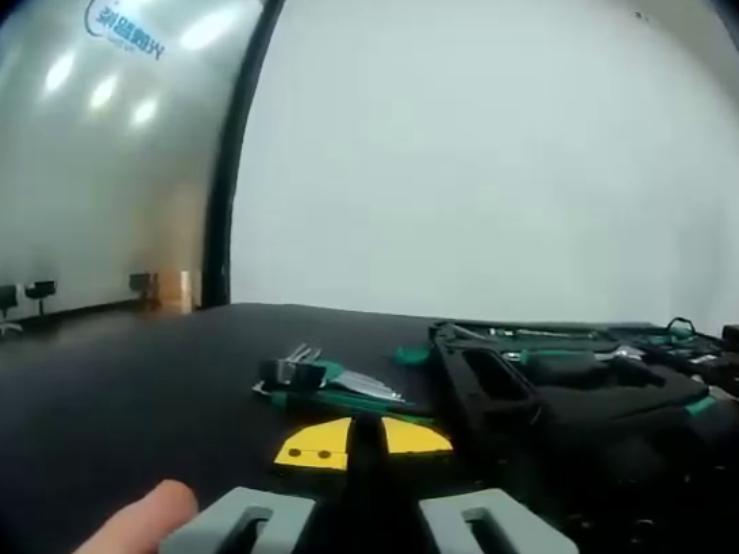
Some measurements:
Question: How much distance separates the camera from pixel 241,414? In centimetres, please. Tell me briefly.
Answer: Along the camera's viewing axis, pixel 241,414 is 16.9 cm out.

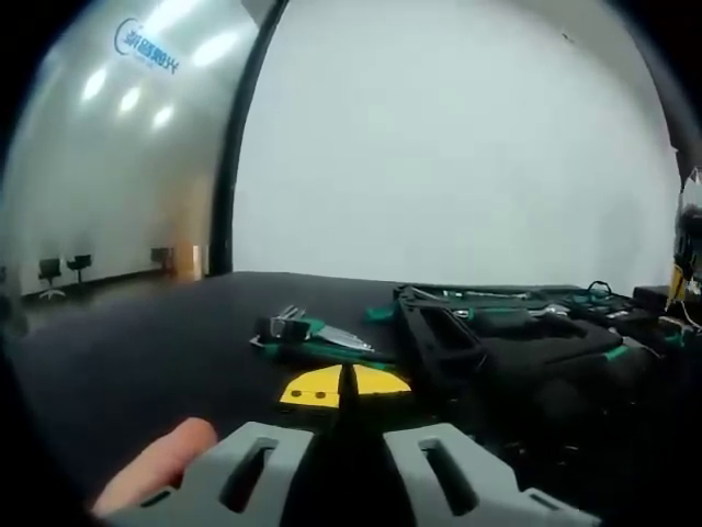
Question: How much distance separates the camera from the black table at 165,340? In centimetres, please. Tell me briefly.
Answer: Along the camera's viewing axis, the black table at 165,340 is 15.9 cm out.

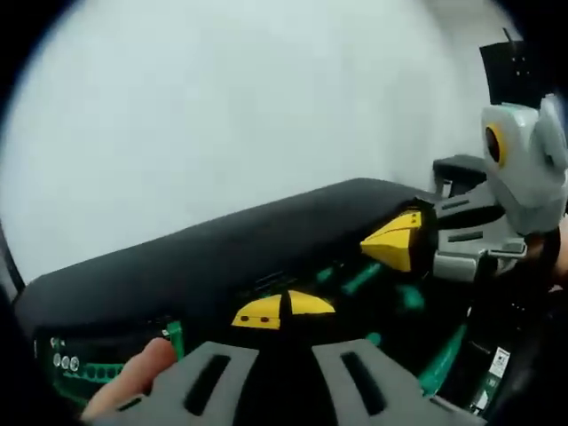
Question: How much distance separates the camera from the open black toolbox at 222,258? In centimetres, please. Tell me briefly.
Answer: Along the camera's viewing axis, the open black toolbox at 222,258 is 20.3 cm out.

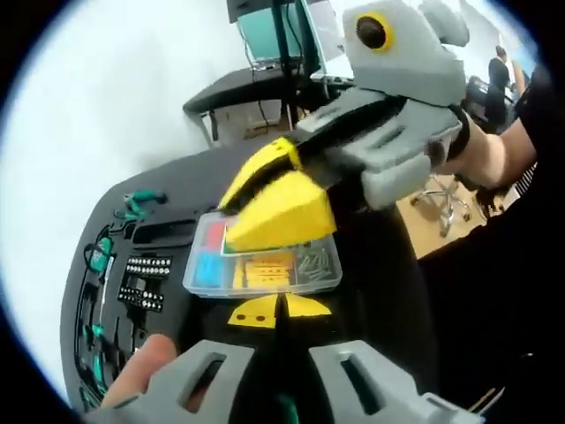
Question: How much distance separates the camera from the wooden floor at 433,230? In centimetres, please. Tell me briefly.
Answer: Along the camera's viewing axis, the wooden floor at 433,230 is 86.8 cm out.

